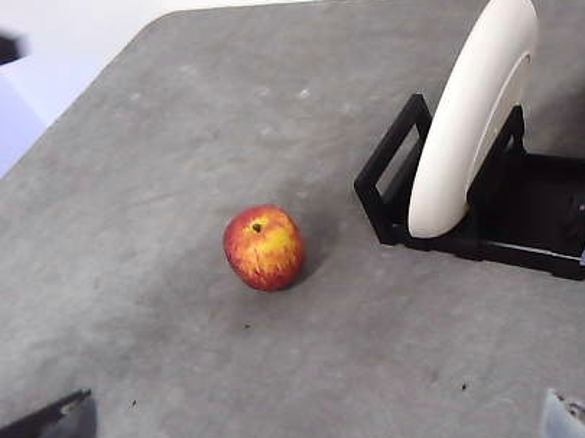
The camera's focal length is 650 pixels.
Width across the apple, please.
7.9 centimeters
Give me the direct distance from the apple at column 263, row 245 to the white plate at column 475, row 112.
22.4 centimeters
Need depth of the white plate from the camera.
42.3 centimeters
